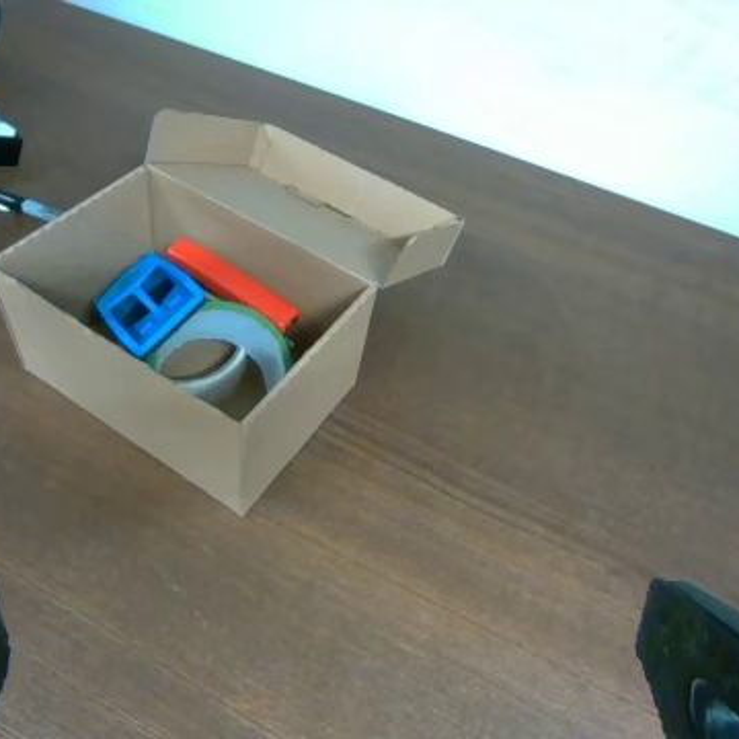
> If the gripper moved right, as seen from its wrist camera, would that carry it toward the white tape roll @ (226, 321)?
no
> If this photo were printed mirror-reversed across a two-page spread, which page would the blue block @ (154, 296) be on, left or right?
right
